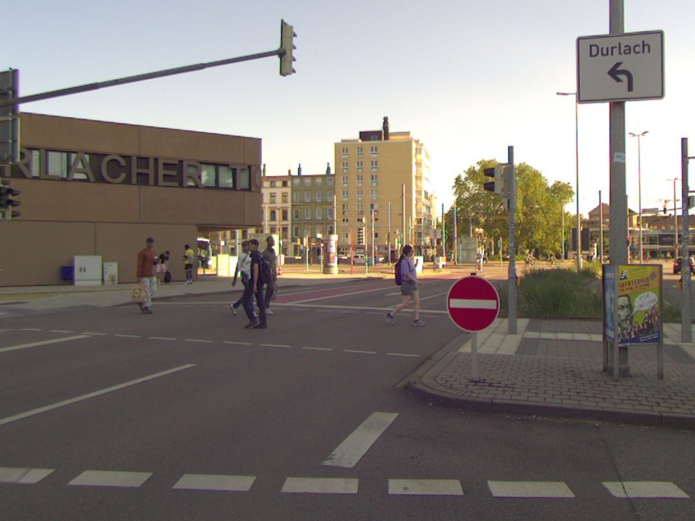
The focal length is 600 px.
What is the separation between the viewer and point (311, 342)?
9711 mm

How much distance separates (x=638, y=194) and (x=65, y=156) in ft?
167

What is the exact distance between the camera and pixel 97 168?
95.5 ft

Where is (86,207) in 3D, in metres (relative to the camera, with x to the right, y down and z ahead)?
(-12.20, -2.41, 28.73)

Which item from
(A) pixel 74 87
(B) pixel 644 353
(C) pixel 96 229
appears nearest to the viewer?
(B) pixel 644 353

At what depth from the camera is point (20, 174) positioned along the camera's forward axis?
1081 inches

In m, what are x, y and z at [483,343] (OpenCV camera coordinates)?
(2.23, 1.30, 9.67)

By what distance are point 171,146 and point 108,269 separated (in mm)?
6654

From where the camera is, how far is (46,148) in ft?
92.2

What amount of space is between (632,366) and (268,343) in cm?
528

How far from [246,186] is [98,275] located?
877 cm

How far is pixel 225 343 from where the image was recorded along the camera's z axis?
375 inches

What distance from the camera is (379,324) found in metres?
12.5

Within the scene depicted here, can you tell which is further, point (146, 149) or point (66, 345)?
point (146, 149)

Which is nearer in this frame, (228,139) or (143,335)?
(143,335)

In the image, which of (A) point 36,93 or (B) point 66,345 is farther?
(A) point 36,93

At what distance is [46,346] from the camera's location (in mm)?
9313

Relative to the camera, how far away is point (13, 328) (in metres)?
11.4

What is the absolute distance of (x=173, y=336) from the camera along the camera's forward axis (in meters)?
10.4

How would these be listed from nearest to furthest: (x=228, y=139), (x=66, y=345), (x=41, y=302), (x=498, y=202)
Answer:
(x=66, y=345)
(x=498, y=202)
(x=41, y=302)
(x=228, y=139)

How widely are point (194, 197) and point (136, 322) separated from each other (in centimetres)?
2000

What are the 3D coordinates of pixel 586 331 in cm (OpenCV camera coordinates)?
(452, 128, 1106)

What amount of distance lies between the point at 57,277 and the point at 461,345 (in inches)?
946
